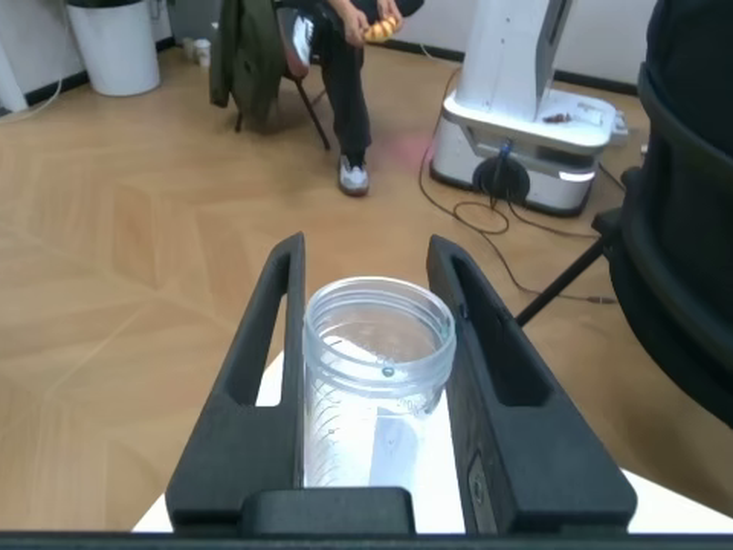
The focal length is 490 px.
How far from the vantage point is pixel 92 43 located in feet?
7.21

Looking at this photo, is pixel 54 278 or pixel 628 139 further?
pixel 628 139

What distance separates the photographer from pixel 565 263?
164.0cm

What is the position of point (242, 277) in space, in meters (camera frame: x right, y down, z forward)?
(-0.381, 0.007, 1.475)

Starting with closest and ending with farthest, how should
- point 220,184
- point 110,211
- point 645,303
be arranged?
1. point 645,303
2. point 110,211
3. point 220,184

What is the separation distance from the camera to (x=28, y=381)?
1.16 metres

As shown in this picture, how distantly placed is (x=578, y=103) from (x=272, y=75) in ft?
3.75

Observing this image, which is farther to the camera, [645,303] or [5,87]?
[5,87]

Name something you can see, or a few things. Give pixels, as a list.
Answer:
- clear tube (371, 375)

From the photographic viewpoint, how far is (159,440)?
1070 millimetres

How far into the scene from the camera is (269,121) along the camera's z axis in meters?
2.24

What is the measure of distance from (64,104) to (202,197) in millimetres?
1136

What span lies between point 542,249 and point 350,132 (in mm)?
775

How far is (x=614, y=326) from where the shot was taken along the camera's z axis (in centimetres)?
145.2

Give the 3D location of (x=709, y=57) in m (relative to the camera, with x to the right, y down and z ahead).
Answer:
(0.395, -0.252, 0.599)

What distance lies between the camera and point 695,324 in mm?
749

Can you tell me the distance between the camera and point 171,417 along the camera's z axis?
43.86 inches

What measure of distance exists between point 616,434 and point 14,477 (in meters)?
1.34
